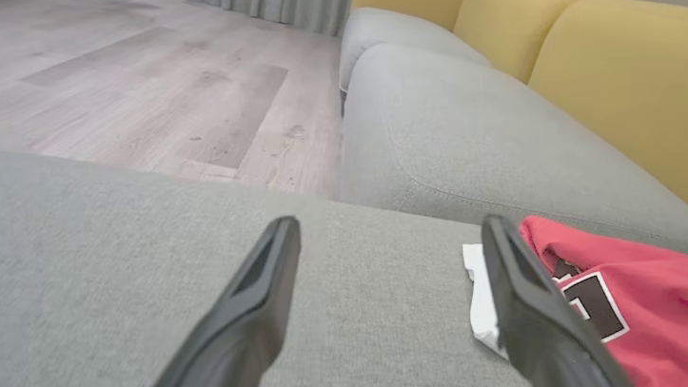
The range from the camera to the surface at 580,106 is 122.3 centimeters.
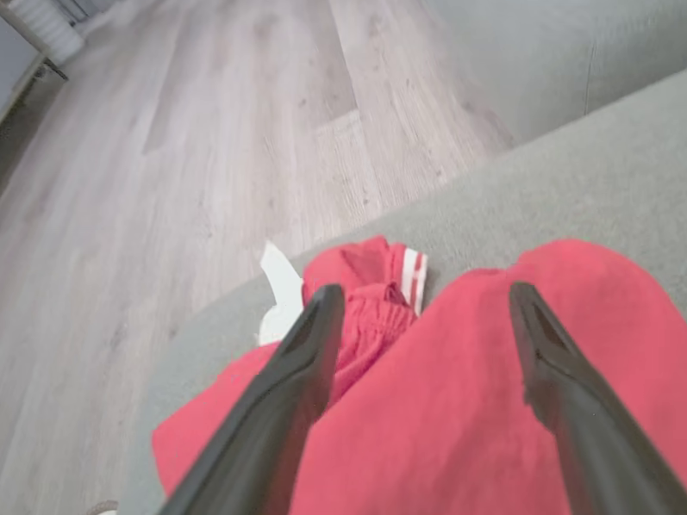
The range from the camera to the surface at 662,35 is 34.3 centimeters.
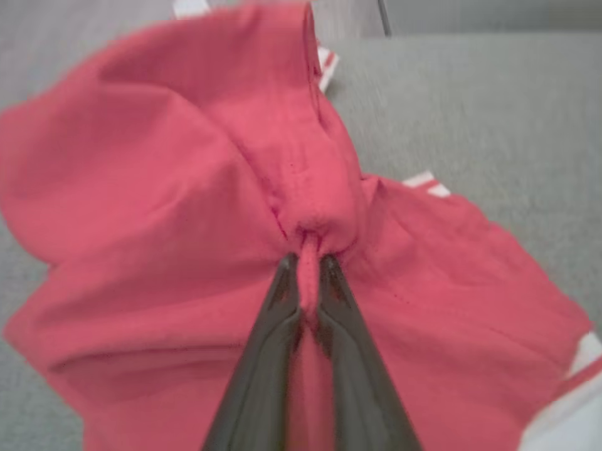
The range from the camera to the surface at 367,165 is 14.4 centimeters.
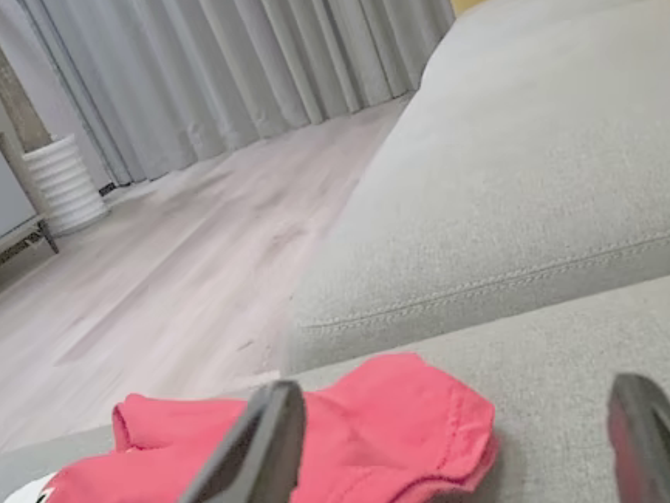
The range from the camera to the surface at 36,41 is 396.5 centimeters.
